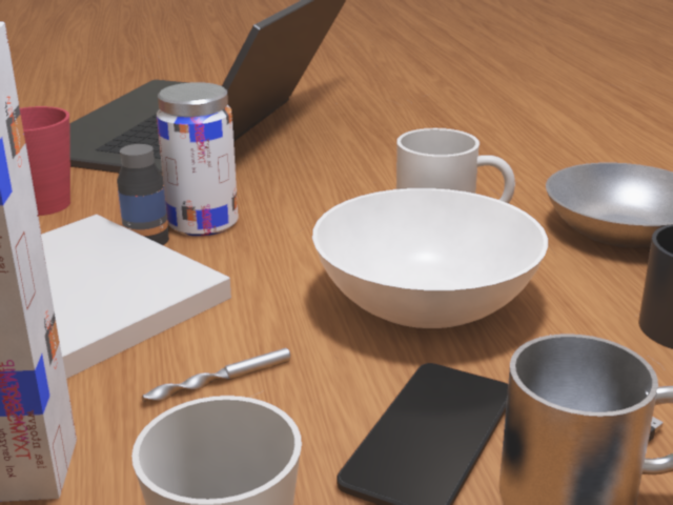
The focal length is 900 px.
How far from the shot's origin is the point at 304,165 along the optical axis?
1.056m

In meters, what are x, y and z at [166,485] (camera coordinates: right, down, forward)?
(-0.090, 0.123, 0.477)

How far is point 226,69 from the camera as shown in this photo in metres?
1.433

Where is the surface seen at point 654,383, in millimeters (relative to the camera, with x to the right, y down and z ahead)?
(178, 73, 505)

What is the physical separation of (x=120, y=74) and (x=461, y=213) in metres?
0.789

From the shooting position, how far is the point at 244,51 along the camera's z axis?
0.916m

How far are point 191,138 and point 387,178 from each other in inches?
10.47

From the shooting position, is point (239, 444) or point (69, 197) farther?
point (69, 197)

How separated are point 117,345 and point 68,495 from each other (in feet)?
0.521

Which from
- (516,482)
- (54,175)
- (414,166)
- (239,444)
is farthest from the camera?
(54,175)

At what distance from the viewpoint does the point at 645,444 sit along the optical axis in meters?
0.509

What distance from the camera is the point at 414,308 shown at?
673 millimetres

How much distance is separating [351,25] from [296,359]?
1135mm

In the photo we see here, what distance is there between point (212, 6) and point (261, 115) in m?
0.778

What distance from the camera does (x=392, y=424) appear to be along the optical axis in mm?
605

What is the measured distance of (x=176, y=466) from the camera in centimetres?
48.3

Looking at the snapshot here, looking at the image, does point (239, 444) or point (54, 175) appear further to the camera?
point (54, 175)

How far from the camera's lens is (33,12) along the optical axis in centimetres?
184.0

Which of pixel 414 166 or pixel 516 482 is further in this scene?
pixel 414 166

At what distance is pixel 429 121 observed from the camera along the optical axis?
3.922 ft

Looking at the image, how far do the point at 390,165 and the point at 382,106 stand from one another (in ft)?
0.740

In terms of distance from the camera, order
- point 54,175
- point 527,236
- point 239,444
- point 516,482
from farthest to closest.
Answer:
point 54,175 > point 527,236 > point 516,482 > point 239,444

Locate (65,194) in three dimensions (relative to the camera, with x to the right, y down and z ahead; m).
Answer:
(-0.283, -0.061, 0.943)
